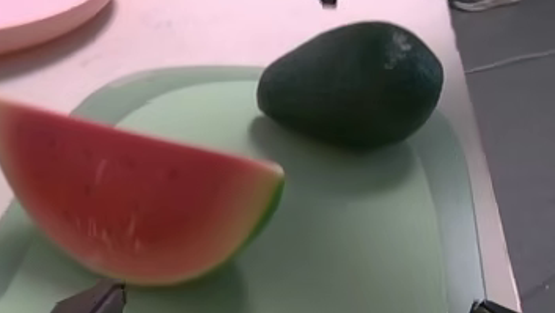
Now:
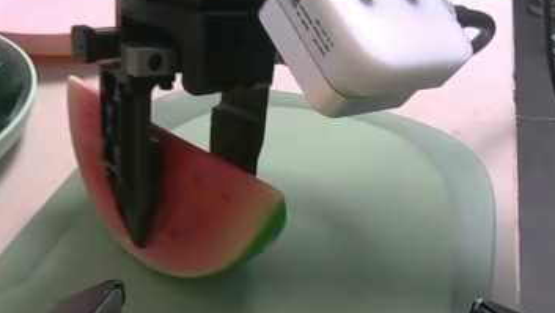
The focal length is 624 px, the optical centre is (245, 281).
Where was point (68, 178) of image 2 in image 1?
hidden
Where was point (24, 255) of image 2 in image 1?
out of view
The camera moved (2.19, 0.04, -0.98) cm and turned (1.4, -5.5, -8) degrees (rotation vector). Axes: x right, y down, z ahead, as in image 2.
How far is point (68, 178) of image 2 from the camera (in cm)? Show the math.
In image 1: hidden, so can't triangulate
Depth ~ 33.5 cm
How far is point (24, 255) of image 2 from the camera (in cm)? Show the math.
In image 1: out of view, so can't triangulate
Depth ~ 29.6 cm
